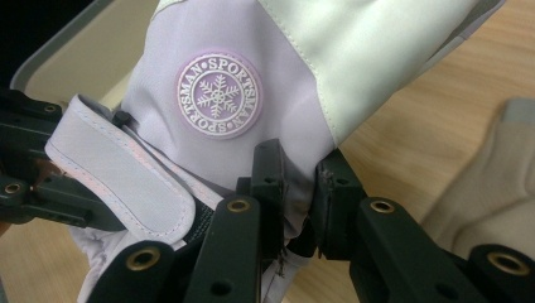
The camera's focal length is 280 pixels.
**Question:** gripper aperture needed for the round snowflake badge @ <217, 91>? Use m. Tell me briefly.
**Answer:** Somewhere near 0.028 m.

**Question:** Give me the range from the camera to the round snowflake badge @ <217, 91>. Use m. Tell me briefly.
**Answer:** Looks like 0.090 m.

